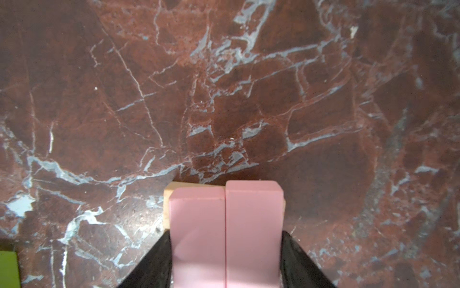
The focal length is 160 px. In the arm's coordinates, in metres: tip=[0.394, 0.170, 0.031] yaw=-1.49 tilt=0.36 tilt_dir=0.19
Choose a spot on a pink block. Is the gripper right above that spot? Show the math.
Pink block: at (197, 205)
Where the gripper would land: (222, 238)
Offset right in the picture ≈ -0.013 m
Offset up in the picture ≈ 0.023 m
Picture right, in the arm's axes = (cos(yaw), sin(yaw)) = (cos(-1.49), sin(-1.49)) = (0.081, -0.997)
Picture up, in the arm's axes = (-sin(yaw), cos(yaw)) = (0.997, 0.081)
Move = offset right × picture right + offset up × picture up = -0.013 × (0.081, -0.997) + 0.023 × (0.997, 0.081) = (0.022, 0.015) m
New position = tip + move = (0.394, 0.170) + (0.022, 0.015) = (0.416, 0.185) m
Distance to move = √(0.022² + 0.015²) = 0.027 m
Lined up (within 0.02 m)? 0.027 ≥ 0.02, so no
